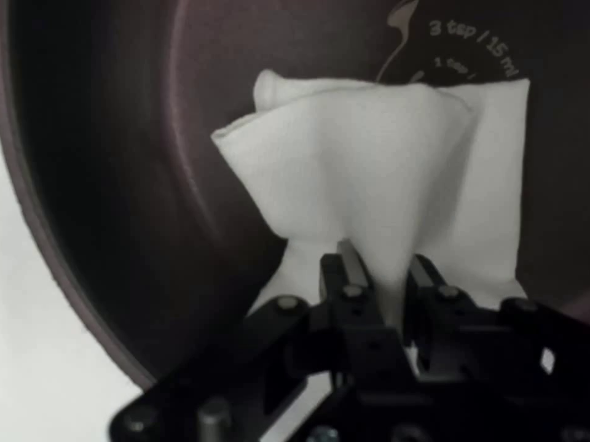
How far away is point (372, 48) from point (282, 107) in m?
0.056

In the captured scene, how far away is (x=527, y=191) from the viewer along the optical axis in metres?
0.198

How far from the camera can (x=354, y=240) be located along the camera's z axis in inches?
6.14

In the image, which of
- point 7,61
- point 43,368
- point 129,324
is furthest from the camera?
point 43,368

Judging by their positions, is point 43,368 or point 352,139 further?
point 43,368

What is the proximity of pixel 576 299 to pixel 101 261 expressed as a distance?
0.202m

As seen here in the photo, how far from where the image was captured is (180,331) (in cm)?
18.3

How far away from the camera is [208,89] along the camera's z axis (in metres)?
0.188

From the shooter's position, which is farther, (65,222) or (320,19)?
(320,19)

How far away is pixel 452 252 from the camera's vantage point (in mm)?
169

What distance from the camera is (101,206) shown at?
0.558ft

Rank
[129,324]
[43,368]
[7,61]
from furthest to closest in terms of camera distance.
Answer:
[43,368], [129,324], [7,61]

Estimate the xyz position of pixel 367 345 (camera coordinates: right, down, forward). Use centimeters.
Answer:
(1.6, 2.7, 9.9)

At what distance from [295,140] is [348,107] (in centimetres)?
2.2

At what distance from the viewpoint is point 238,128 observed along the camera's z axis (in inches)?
6.30

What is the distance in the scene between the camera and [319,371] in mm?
126

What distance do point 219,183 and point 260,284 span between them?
5.0 centimetres

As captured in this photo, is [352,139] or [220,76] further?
[220,76]

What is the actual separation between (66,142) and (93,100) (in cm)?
2.0

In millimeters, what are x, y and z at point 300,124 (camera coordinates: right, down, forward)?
(2, -33, 154)

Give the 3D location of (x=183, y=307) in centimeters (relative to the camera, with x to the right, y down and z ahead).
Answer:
(-4.7, 3.7, 18.8)

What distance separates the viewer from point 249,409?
101mm
